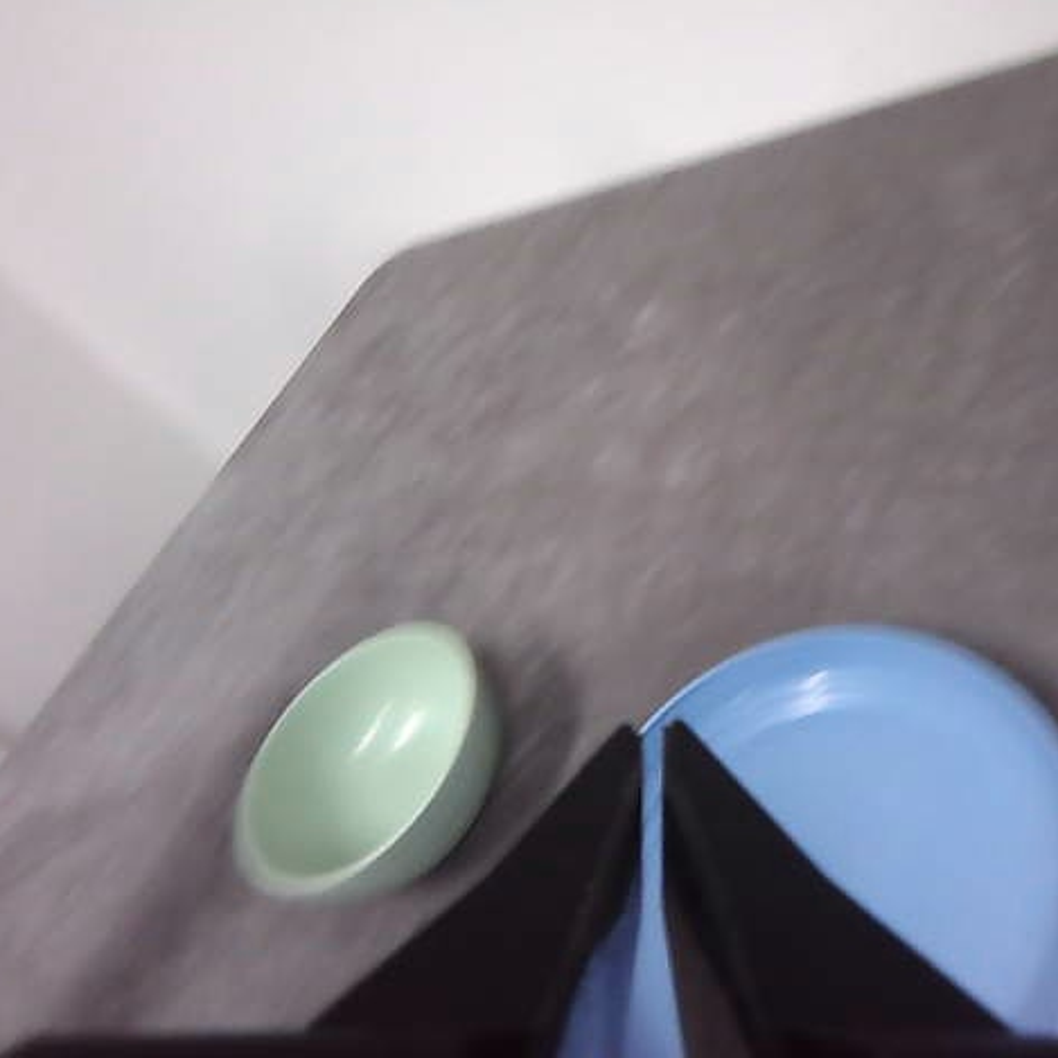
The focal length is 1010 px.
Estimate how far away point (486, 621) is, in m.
0.579
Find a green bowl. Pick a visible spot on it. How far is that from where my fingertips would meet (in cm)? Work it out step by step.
Where the fingertips would meet: pixel (655, 757), depth ≈ 12.3 cm
Green bowl: pixel (373, 756), depth ≈ 53.9 cm
Ahead = object depth - fingertip depth = 53.9 - 12.3 = 41.6 cm
Right of the fingertips ≈ -14.6 cm
Down from the fingertips ≈ 9.9 cm
Straight-line distance = sqrt(ahead^2 + right^2 + down^2) = sqrt(41.6^2 + (-14.6)^2 + 9.9^2) = 45.2 cm
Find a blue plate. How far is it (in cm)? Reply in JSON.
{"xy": [901, 833], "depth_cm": 37.3}
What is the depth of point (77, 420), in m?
1.295
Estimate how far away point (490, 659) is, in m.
0.557
